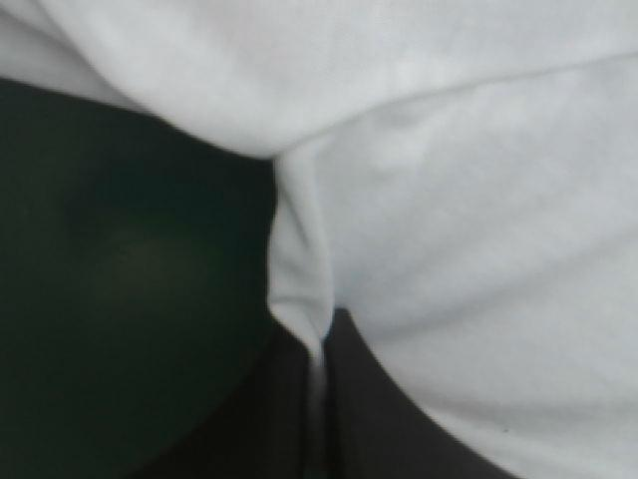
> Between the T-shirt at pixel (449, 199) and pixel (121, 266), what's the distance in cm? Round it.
8 cm
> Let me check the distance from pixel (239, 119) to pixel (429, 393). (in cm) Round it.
8 cm
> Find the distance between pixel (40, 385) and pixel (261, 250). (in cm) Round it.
7 cm
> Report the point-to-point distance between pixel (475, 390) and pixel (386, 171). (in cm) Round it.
6 cm
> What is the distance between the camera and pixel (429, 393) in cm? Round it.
13 cm
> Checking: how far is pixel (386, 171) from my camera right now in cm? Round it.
11 cm
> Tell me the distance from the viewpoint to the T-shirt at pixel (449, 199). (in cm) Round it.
11 cm
